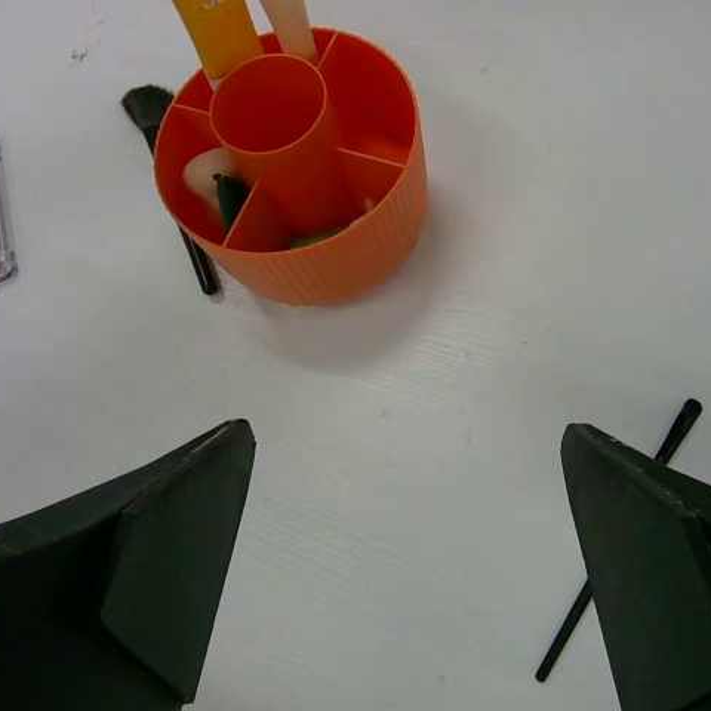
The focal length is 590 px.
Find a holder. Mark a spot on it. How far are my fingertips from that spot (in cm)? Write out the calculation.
Where the fingertips would meet: at (403, 435), depth ≈ 14.9 cm
Holder: at (325, 137), depth ≈ 29.3 cm
Forward = object depth - fingertip depth = 29.3 - 14.9 = 14.4 cm
Right of the fingertips ≈ -4.0 cm
Down from the fingertips ≈ -13.0 cm
Total distance = sqrt(forward^2 + right^2 + down^2) = sqrt(14.4^2 + (-4.0)^2 + (-13.0)^2) = 19.8 cm
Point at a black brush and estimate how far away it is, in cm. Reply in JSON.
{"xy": [147, 104], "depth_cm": 43.9}
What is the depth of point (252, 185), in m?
0.32
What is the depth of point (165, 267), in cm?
40.8
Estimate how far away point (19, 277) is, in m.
0.42
